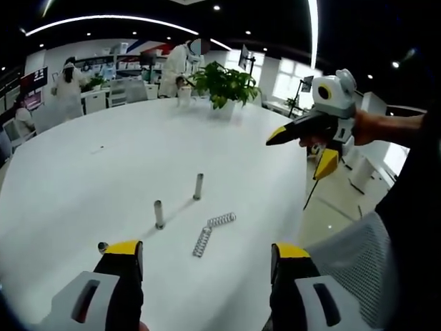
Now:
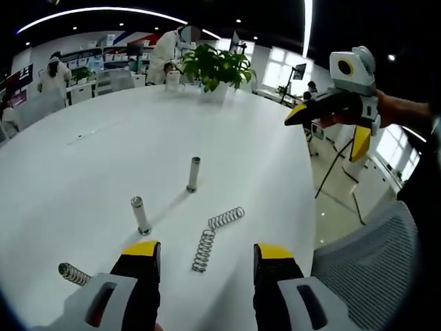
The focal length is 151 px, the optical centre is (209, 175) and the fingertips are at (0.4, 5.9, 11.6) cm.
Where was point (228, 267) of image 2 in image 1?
[222, 259]
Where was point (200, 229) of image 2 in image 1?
[201, 227]
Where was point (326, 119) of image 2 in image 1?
[305, 139]
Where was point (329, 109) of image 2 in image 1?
[309, 130]
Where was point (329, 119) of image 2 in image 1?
[308, 139]
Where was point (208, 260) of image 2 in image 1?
[205, 249]
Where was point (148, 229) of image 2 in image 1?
[162, 224]
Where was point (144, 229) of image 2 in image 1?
[159, 224]
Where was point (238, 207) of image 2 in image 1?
[231, 212]
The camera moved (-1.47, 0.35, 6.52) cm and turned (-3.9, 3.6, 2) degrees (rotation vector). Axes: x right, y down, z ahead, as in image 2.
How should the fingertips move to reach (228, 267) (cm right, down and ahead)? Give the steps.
Same point in image 1: (222, 259)
Lens distortion: too large to triangulate
Estimated depth ~ 14.9 cm
Right of the camera ~ 2.1 cm
Down from the camera ~ 10.6 cm
From the fingertips = (right, down, depth) - fingertips = (2.1, 10.6, 14.9) - (0.4, 5.9, 11.6) = (1.7, 4.7, 3.3) cm
Would the fingertips close on that exact spot? no
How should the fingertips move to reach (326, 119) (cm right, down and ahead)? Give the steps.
Same point in image 1: (305, 139)
Lens distortion: too large to triangulate
Estimated depth ~ 18.3 cm
Right of the camera ~ 19.4 cm
Down from the camera ~ -9.4 cm
From the fingertips = (right, down, depth) - fingertips = (19.4, -9.4, 18.3) - (0.4, 5.9, 11.6) = (19.0, -15.3, 6.7) cm
Would the fingertips close on that exact spot? no
